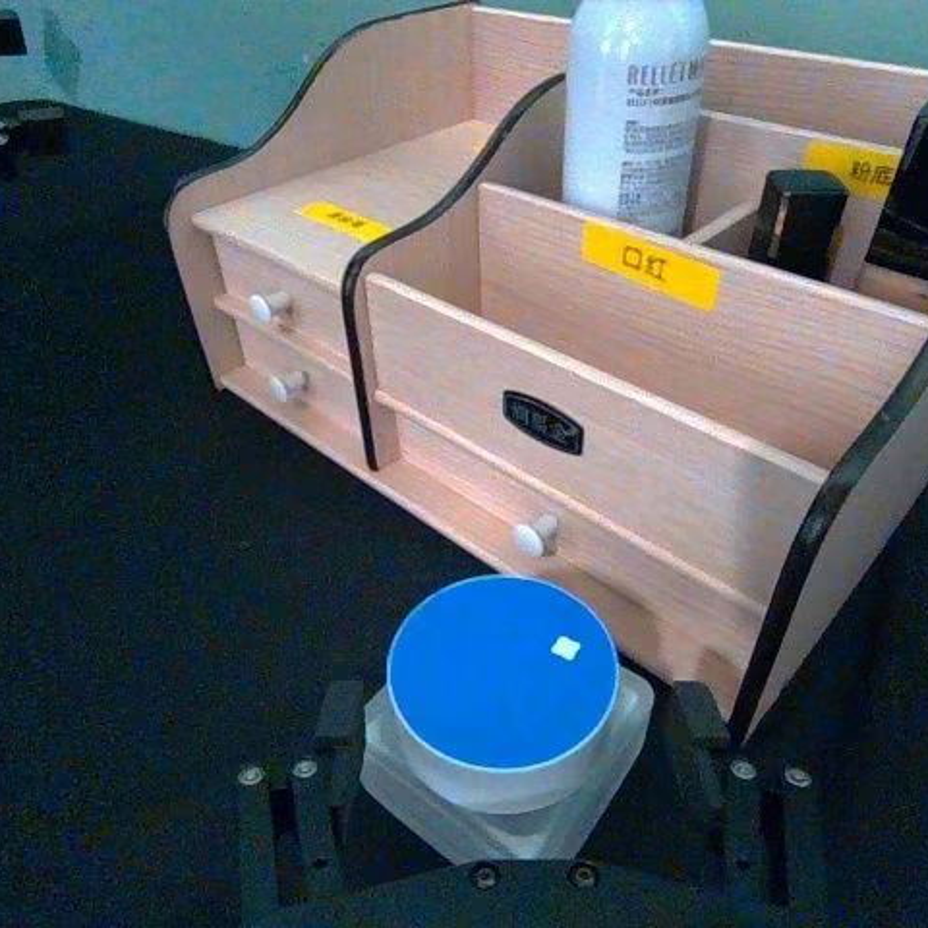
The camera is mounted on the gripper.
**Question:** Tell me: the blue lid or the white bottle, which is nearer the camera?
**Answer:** the blue lid

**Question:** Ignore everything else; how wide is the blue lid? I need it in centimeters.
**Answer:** 5.2 centimetres

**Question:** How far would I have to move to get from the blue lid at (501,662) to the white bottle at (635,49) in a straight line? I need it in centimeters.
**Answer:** 18.1 centimetres

